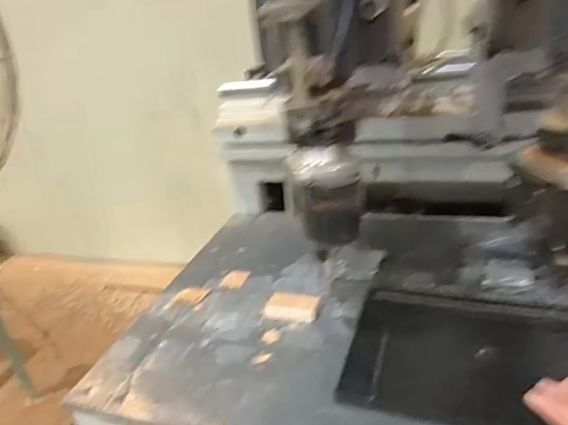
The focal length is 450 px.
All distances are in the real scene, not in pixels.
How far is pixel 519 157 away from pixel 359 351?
0.902 ft

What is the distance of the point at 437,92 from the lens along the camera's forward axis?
0.80 meters

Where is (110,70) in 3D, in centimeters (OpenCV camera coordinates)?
(-82.8, -67.1, 216.5)

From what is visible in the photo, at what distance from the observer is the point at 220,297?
688 millimetres

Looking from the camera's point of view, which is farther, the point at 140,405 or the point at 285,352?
the point at 285,352

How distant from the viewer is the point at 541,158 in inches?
18.23

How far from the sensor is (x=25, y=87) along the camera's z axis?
219.5cm

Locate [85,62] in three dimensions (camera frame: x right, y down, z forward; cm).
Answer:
(-94.5, -70.6, 215.2)

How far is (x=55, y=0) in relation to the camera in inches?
78.75

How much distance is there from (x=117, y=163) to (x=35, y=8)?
77.0 centimetres

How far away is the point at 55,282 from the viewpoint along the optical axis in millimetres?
2383

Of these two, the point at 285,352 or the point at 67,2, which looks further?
the point at 67,2

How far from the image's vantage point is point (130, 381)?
1.774ft

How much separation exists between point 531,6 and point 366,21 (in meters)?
0.15

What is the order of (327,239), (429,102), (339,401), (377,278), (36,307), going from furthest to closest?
(36,307)
(429,102)
(377,278)
(327,239)
(339,401)

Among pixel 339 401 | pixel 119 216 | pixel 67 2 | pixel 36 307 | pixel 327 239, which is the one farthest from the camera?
pixel 119 216

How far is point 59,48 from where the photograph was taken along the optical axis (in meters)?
2.12

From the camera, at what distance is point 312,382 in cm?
50.2

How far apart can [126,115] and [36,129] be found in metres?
0.46

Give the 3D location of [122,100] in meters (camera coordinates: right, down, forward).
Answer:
(-0.795, -0.548, 2.231)

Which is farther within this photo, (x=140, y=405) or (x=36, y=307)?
(x=36, y=307)

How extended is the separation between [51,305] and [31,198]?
1.985 ft

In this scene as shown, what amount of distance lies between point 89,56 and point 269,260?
182.1 centimetres
